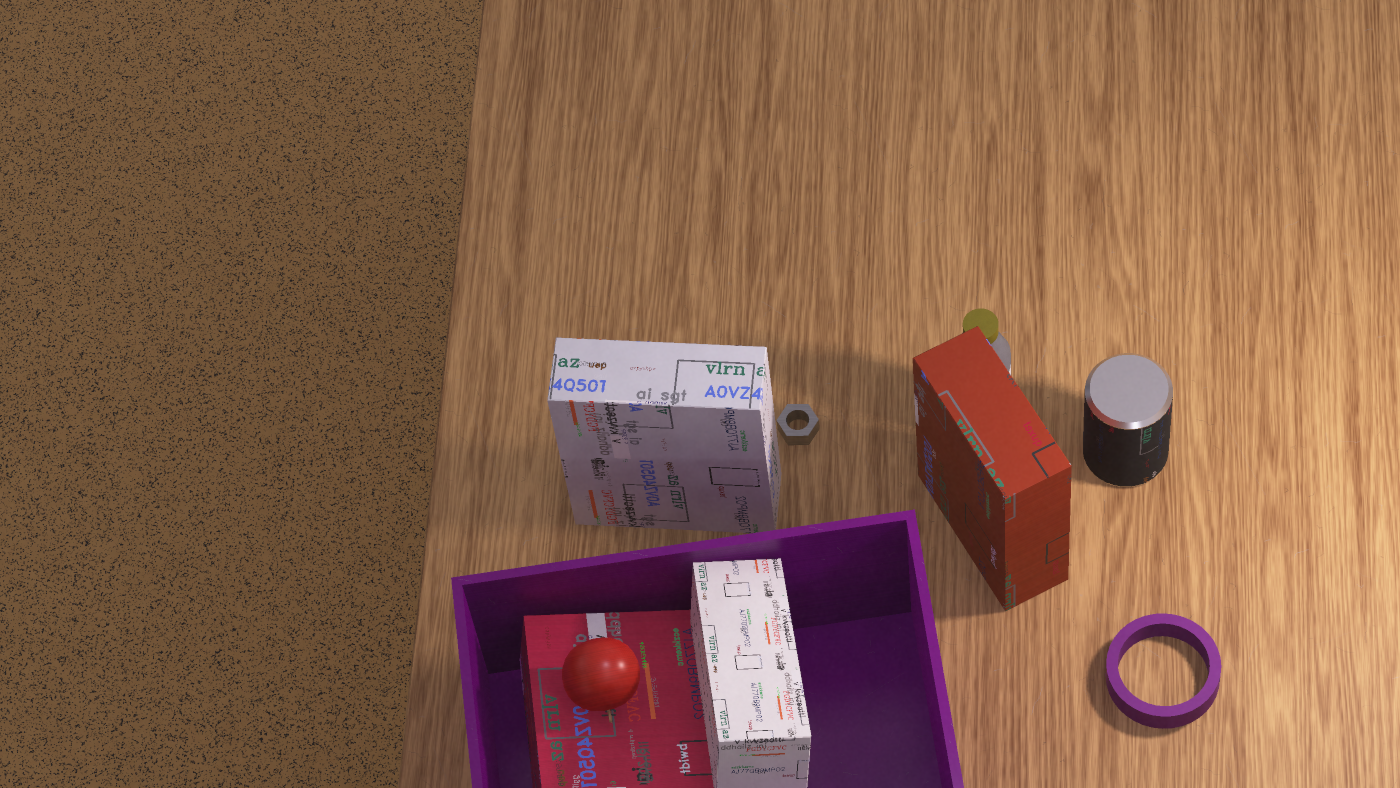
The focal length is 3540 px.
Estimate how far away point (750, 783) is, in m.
2.77
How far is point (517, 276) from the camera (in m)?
3.21
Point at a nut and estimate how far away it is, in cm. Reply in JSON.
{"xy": [793, 415], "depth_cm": 311.0}
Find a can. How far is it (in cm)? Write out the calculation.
Position in the image: (1127, 419)
Edge pixels: (1084, 418), (1170, 421)
Size in pixels = √((1170 - 1084)² + (421 - 418)²) = 86 px
True size ≈ 7.2 cm
Distance = focal length × true size / size in pixels = 3540 × 7.2 / 86 = 296.4 cm
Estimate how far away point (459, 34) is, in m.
4.52
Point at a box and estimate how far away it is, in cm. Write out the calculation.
Position in the image: (666, 434)
Edge pixels: (554, 430), (777, 440)
Size in pixels = √((777 - 554)² + (440 - 430)²) = 223 px
True size ≈ 18.9 cm
Distance = focal length × true size / size in pixels = 3540 × 18.9 / 223 = 300.0 cm
